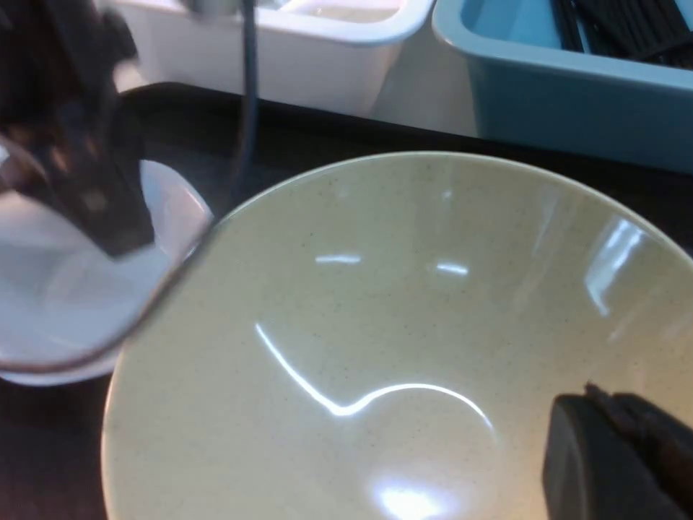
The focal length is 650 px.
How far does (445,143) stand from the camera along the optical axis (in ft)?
1.275

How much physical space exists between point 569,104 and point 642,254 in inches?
4.43

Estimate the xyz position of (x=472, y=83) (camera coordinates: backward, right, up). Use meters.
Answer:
(-0.350, 0.067, 0.094)

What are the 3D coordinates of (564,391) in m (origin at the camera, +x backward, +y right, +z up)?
(-0.281, 0.094, -0.057)

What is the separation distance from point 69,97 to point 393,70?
0.260 meters

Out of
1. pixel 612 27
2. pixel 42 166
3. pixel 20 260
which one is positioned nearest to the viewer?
pixel 42 166

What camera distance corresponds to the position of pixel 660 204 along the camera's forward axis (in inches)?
14.27

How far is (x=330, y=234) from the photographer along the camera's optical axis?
29.3cm

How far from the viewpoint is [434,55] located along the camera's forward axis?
1.488 feet

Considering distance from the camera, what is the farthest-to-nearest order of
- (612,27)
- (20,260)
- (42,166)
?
(612,27)
(20,260)
(42,166)

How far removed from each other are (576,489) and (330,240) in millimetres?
215

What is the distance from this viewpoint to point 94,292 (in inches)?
13.51

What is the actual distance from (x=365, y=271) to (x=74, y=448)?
15.6cm

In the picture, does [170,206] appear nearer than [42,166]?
No

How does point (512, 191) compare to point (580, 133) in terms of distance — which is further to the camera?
point (580, 133)

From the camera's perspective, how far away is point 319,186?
0.930ft

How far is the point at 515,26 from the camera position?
1.540 ft

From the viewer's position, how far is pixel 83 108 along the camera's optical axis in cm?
23.6

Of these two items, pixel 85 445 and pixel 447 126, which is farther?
pixel 447 126

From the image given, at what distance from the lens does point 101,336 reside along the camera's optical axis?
328 mm

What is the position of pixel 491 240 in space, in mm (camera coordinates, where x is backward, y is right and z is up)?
(-292, 65, 9)

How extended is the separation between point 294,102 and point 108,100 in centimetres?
17.9

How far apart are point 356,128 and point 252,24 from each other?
0.089 m
